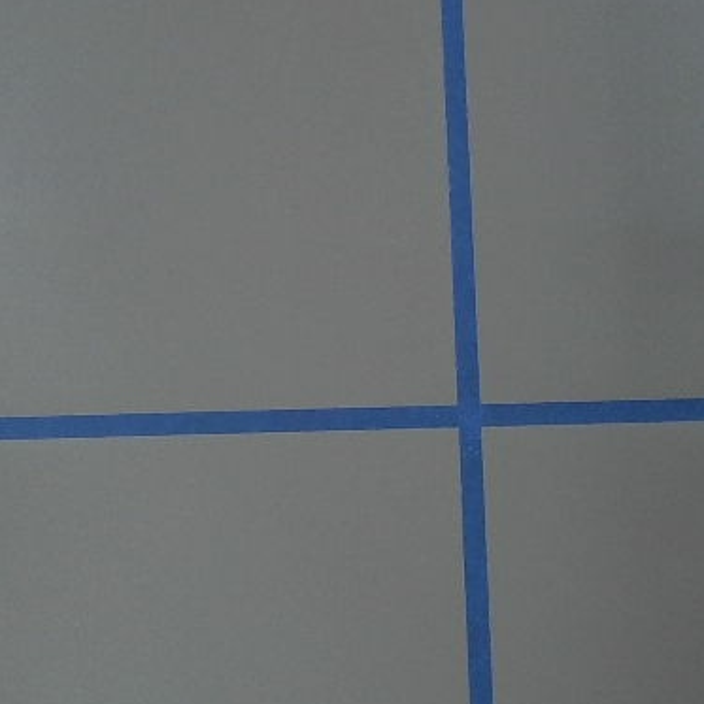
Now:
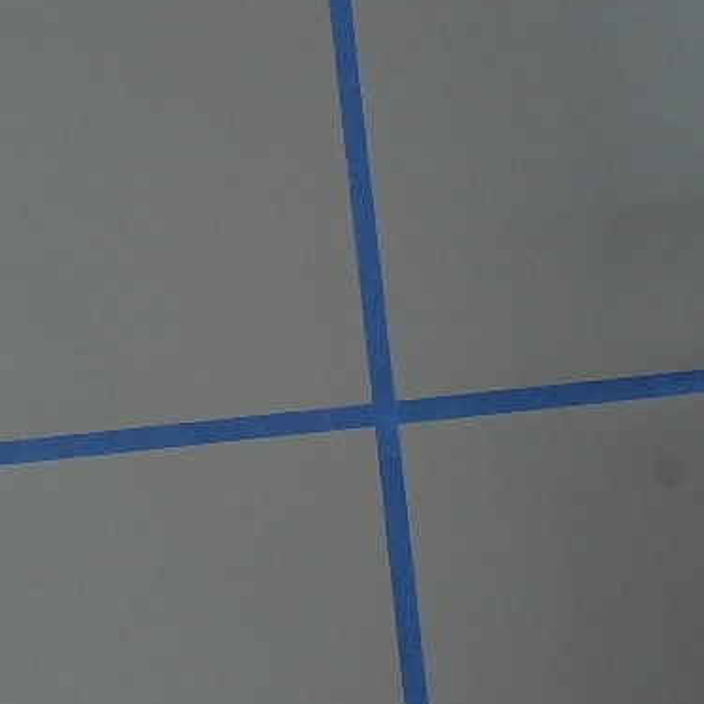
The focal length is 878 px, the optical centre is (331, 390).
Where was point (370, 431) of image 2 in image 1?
[454, 432]
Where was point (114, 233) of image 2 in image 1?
[218, 221]
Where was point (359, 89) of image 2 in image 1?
[466, 98]
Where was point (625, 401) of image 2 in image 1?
out of view
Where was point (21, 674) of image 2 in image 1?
[101, 640]
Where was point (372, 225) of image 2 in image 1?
[470, 232]
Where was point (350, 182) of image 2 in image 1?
[450, 188]
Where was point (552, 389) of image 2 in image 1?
[634, 404]
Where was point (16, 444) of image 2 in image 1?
[110, 418]
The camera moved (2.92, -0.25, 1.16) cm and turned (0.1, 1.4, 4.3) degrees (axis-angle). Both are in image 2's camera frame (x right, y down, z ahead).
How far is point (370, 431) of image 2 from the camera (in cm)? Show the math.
Same point in image 1: (454, 432)
Lens distortion: small
With the camera's turn undone = (454, 432) rotated by (-0.1, -1.4, -4.3) degrees = (435, 425)
Shift in x = 435 - 370 = 65 px
Pixels from centre = 435 - 331 = 104 px
Depth = (focal length × move right - pixels from centre × move ahead) / shift = (878 × 2.92 - 104 × 1.16) / 65 = (2563.76 - 120.64) / 65 = 2443.12 / 65 = 37.6 cm
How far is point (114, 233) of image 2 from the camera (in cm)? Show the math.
Same point in image 1: (218, 221)
Lens distortion: small
With the camera's turn undone = (218, 221) rotated by (-0.1, -1.4, -4.3) degrees = (184, 232)
Shift in x = 184 - 114 = 70 px
Pixels from centre = 184 - 331 = -147 px
Depth = (focal length × move right - pixels from centre × move ahead) / shift = (878 × 2.92 - (-147) × 1.16) / 70 = (2563.76 - (-170.52)) / 70 = 2734.28 / 70 = 39.1 cm
